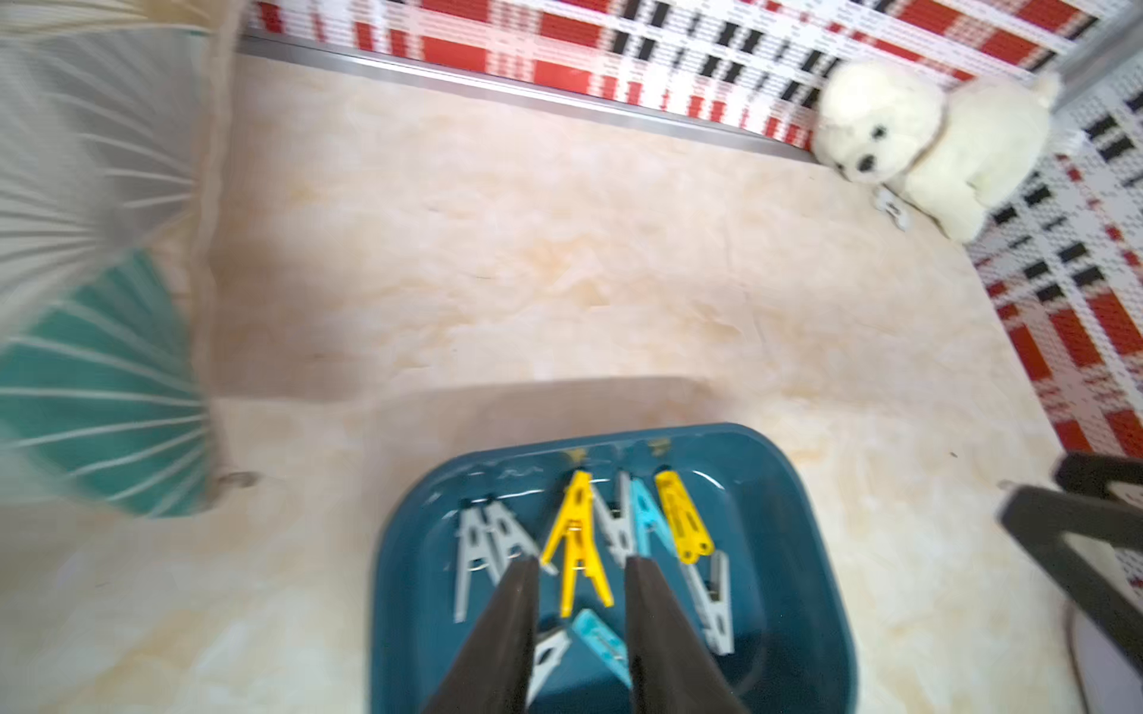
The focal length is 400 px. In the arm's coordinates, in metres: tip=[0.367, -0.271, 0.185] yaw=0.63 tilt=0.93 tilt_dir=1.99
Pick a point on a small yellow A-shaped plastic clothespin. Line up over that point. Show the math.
Small yellow A-shaped plastic clothespin: at (573, 529)
Spot straight below the gripper: (498, 561)
Offset right in the image ~ 0.042 m
Offset up in the image ~ 0.017 m
Image right, in the arm's axes = (cos(yaw), sin(yaw)) = (cos(0.63), sin(0.63)) = (0.808, 0.589)
Image up, in the arm's axes = (-sin(yaw), cos(yaw)) = (-0.589, 0.808)
Move = offset right * image right + offset up * image up = 0.042 * (0.808, 0.589) + 0.017 * (-0.589, 0.808) = (0.024, 0.038) m
Target = tip + move = (0.367, -0.271) + (0.024, 0.038) = (0.391, -0.233) m
Distance to move = sqrt(0.024**2 + 0.038**2) = 0.045 m
Lined up before moving (within 0.02 m)? 0.045 >= 0.02, so no
